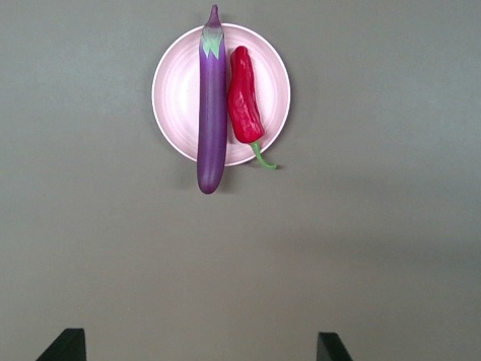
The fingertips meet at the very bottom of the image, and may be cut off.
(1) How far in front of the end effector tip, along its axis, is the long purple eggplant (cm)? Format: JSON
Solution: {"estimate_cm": 38.3}
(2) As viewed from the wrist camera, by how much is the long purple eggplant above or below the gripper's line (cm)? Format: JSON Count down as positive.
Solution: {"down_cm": -16.2}
